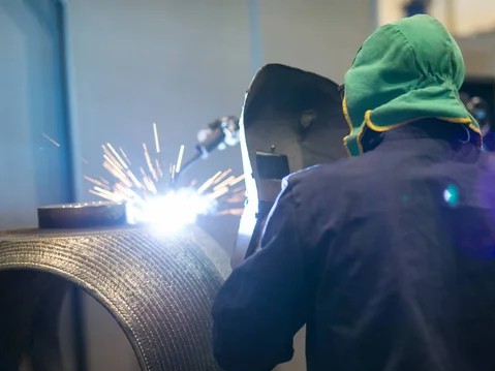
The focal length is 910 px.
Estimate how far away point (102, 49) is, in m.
2.249
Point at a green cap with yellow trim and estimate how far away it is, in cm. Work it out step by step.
Position in the image: (404, 80)
Opposite edges: (344, 137), (456, 42)
Size in the image = sqrt((456 - 344)^2 + (137 - 42)^2) = 147 px
Physical size ≈ 24.1 cm
Depth = focal length * physical size / size in the image = 910 * 24.1 / 147 = 149.2 cm
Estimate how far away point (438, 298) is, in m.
1.441
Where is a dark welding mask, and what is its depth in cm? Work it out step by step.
Position in the image: (284, 138)
Opposite edges: (235, 263), (311, 72)
Size in the image = sqrt((311 - 235)^2 + (263 - 72)^2) = 206 px
Physical size ≈ 40.9 cm
Depth = focal length * physical size / size in the image = 910 * 40.9 / 206 = 180.7 cm
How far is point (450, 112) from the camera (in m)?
1.473
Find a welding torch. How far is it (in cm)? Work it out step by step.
Position in the image: (214, 138)
Opposite edges: (173, 179), (238, 118)
Size in the image = sqrt((238 - 173)^2 + (179 - 118)^2) = 89 px
Physical size ≈ 20.6 cm
Depth = focal length * physical size / size in the image = 910 * 20.6 / 89 = 210.6 cm
